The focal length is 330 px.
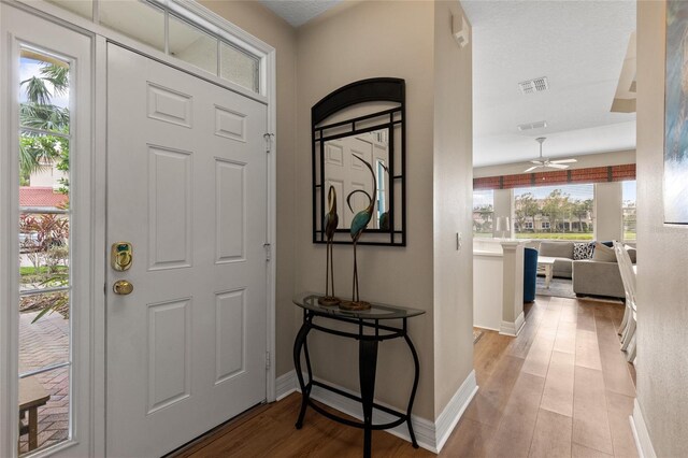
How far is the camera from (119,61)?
1.48 metres

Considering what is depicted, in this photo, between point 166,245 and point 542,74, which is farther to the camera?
point 542,74

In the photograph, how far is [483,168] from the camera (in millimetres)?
8258

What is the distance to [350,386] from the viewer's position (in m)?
2.07

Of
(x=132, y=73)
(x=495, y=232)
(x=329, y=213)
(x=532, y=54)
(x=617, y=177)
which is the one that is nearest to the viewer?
(x=132, y=73)

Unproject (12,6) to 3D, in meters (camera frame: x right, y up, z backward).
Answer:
(-1.23, 0.82, -1.21)

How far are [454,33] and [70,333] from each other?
254cm

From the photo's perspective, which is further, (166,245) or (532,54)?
(532,54)

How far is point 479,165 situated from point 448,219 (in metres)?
6.84

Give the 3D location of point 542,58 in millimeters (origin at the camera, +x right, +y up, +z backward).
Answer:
(1685, 1447, -2766)

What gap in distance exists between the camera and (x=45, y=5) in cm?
128

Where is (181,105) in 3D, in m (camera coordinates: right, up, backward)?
(-0.86, 0.65, -1.71)

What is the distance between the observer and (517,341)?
3.25 m

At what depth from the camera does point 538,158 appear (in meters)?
7.21

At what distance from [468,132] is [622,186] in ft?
21.0

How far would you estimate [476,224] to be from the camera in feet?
27.7

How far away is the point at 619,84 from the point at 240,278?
386 cm

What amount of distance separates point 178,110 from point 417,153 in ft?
4.23

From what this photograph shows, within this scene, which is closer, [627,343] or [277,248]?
[277,248]

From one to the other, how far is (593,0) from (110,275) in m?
3.13

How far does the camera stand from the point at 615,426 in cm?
191

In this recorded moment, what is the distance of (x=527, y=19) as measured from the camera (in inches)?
88.2

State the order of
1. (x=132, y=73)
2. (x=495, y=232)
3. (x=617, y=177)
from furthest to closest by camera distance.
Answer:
(x=495, y=232), (x=617, y=177), (x=132, y=73)
